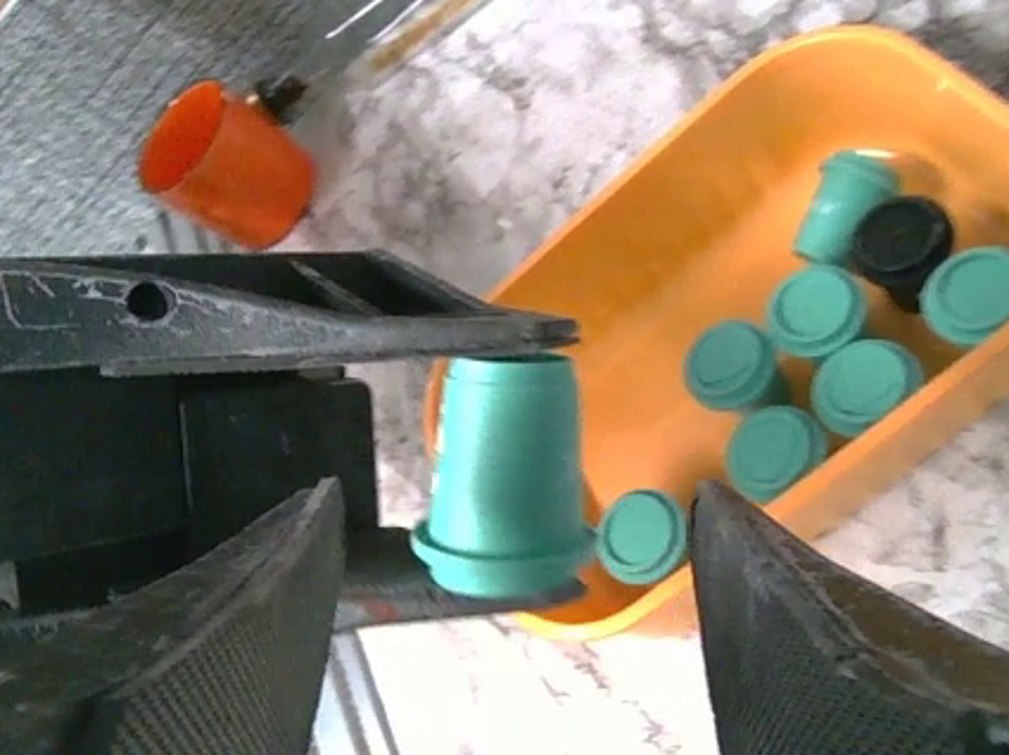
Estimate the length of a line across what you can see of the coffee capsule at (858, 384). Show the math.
Physical span ≈ 3.5 cm
Edges: (818, 417), (901, 350)
Span in the image = √((901 − 818)² + (417 − 350)²) = 107 px
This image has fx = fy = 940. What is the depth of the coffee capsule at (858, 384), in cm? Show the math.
Depth = focal length × physical span / span in the image = 940 × 3.5 / 107 = 30.7 cm
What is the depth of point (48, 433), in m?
0.190
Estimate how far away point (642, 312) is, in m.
0.432
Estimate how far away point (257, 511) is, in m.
0.218
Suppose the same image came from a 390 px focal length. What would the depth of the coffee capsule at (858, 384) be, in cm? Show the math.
Depth = focal length × physical span / span in the image = 390 × 3.5 / 107 = 12.8 cm
